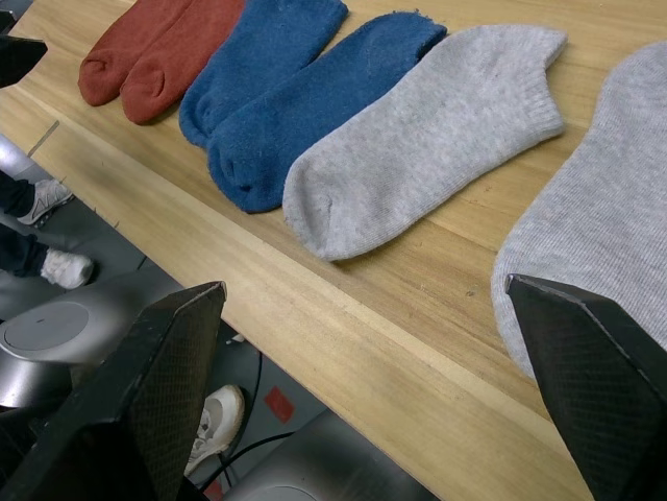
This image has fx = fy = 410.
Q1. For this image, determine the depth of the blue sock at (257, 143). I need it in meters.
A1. Roughly 0.264 meters from the viewpoint.

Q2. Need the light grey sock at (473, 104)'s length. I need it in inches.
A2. Around 7.1 inches, longest side.

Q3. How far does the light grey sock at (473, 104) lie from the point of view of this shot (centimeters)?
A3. I'd say 22.9 centimeters.

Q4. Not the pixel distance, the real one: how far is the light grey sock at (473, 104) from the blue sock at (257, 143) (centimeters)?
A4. I get 13.4 centimeters.

